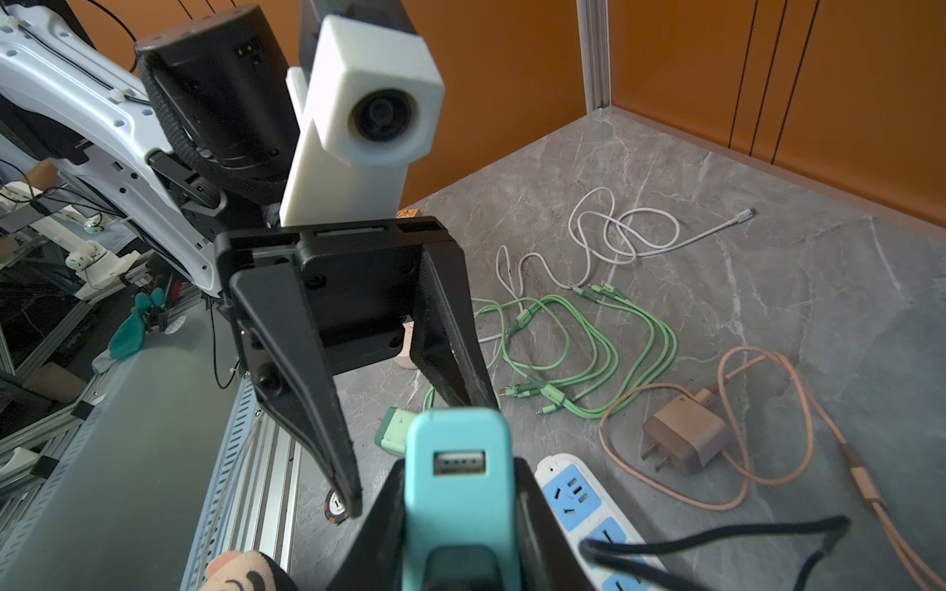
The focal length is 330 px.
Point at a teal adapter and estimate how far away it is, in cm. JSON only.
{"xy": [458, 462], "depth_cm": 7.7}
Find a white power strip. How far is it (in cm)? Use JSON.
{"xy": [589, 515], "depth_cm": 25.0}
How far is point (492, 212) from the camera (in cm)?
62.0
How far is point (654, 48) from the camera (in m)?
0.598
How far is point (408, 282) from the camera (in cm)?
16.3
